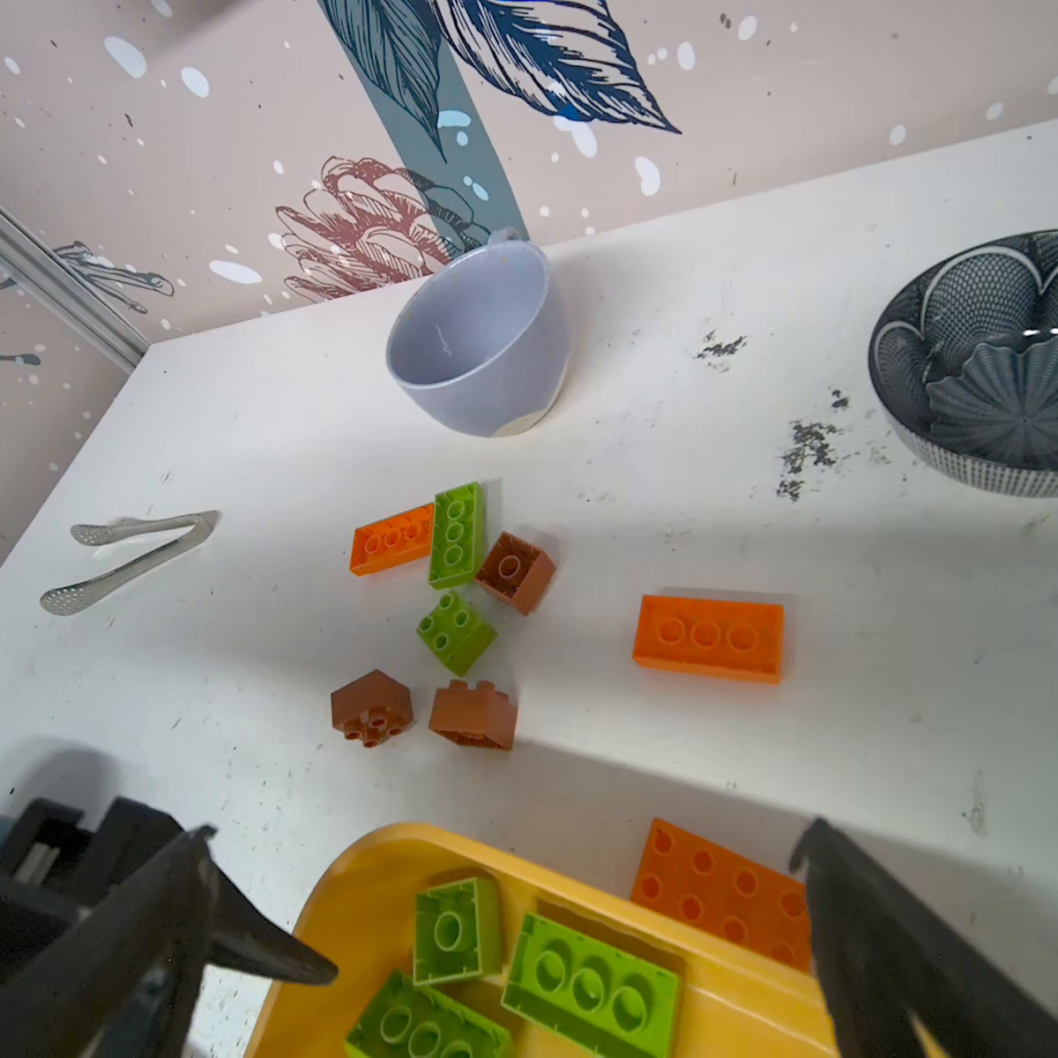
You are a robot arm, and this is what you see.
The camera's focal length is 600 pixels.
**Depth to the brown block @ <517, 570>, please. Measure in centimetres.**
Roughly 32.5 centimetres from the viewpoint.

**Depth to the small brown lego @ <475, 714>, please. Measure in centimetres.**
Roughly 28.2 centimetres from the viewpoint.

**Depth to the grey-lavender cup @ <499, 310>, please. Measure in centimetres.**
Roughly 42.1 centimetres from the viewpoint.

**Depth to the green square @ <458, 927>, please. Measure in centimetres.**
Roughly 25.1 centimetres from the viewpoint.

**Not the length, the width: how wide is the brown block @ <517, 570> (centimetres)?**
I'd put it at 3.9 centimetres.

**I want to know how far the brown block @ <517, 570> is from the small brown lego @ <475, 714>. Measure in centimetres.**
Somewhere around 7.6 centimetres.

